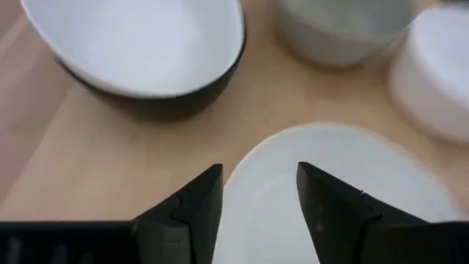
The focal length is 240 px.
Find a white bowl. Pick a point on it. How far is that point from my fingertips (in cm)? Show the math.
Where the fingertips would meet: pixel (258, 175), depth: about 11.0 cm
White bowl: pixel (331, 37), depth: about 22.9 cm
Forward = object depth - fingertip depth = 22.9 - 11.0 = 11.9 cm
Right of the fingertips: about 8.2 cm
Down from the fingertips: about -11.3 cm
Straight-line distance = sqrt(forward^2 + right^2 + down^2) = sqrt(11.9^2 + 8.2^2 + (-11.3)^2) = 18.3 cm
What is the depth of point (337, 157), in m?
0.181
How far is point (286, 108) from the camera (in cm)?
24.8
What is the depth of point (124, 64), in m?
0.176
